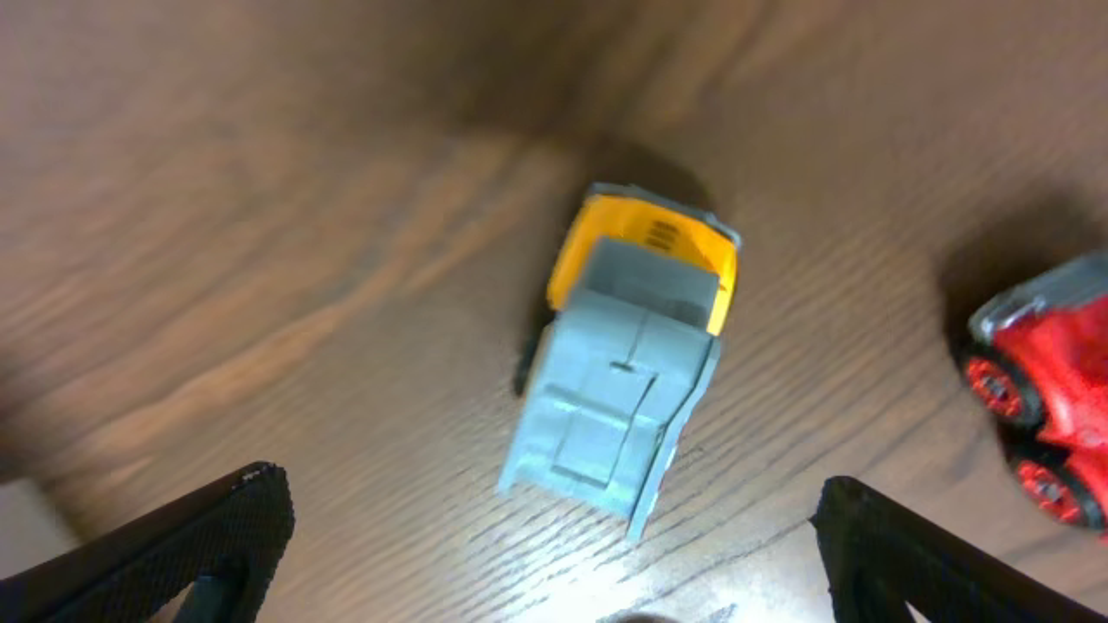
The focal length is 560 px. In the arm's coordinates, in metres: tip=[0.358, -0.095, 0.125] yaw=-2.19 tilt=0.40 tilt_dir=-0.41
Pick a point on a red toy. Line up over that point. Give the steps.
Red toy: at (1032, 362)
Where the gripper would land: (570, 420)
Gap right in the picture ≈ 0.150 m
Gap up in the picture ≈ 0.016 m
Picture right, in the arm's axes = (cos(yaw), sin(yaw)) = (cos(-2.19), sin(-2.19)) = (-0.580, -0.814)
Picture up, in the arm's axes = (-sin(yaw), cos(yaw)) = (0.814, -0.580)
Move = gap right × picture right + gap up × picture up = 0.150 × (-0.580, -0.814) + 0.016 × (0.814, -0.580) = (-0.074, -0.131) m
Target = tip + move = (0.358, -0.095) + (-0.074, -0.131) = (0.284, -0.226) m
Length of the move = √((-0.074)² + (-0.131)²) = 0.150 m
Lined up before the move (within 0.02 m)? 0.150 ≥ 0.02, so no
